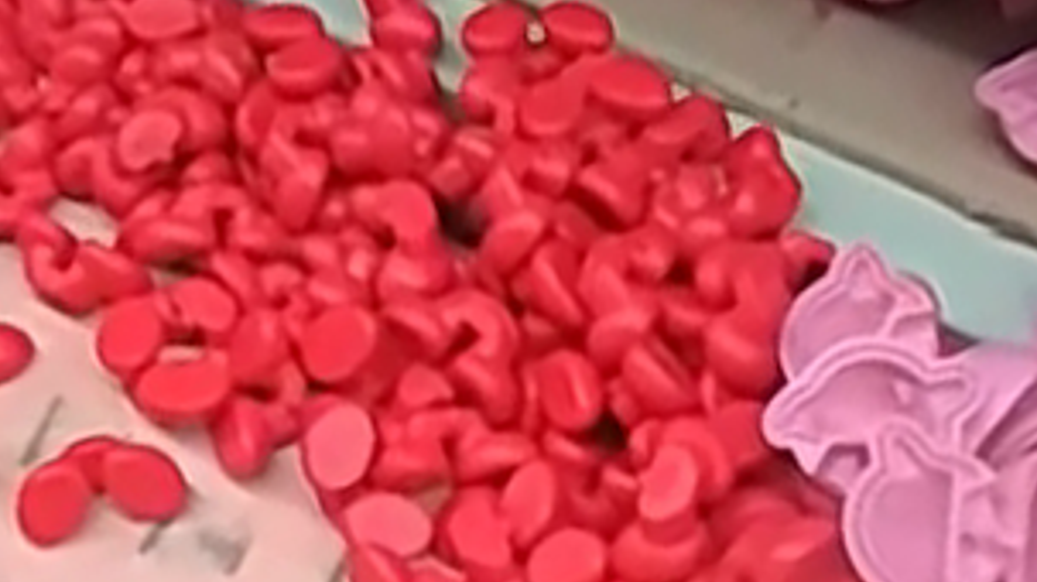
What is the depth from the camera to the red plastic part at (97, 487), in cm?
41.0
